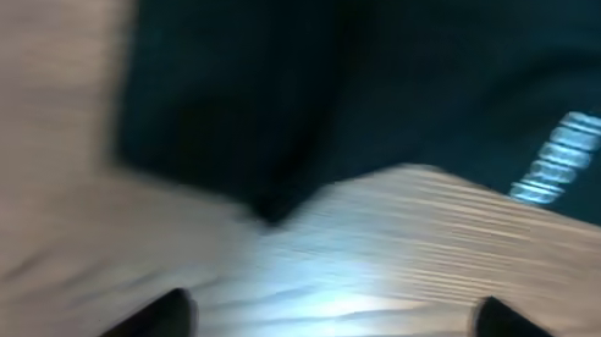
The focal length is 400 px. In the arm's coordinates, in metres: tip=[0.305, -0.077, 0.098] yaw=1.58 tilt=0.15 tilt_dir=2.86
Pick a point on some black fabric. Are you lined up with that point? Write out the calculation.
Black fabric: at (336, 64)
Where the gripper would land: (324, 174)
Gap right in the image ≈ 0.004 m
Gap up in the image ≈ 0.053 m
Image right, in the arm's axes = (cos(yaw), sin(yaw)) = (cos(1.58), sin(1.58)) = (-0.009, 1.000)
Image up, in the arm's axes = (-sin(yaw), cos(yaw)) = (-1.000, -0.009)
Move = gap right × image right + gap up × image up = 0.004 × (-0.009, 1.000) + 0.053 × (-1.000, -0.009) = (-0.053, 0.004) m
Goal = tip + move = (0.305, -0.077) + (-0.053, 0.004) = (0.252, -0.073) m
Length of the move = √((-0.053)² + 0.004²) = 0.053 m
Lined up (within 0.02 m)? 0.053 ≥ 0.02, so no
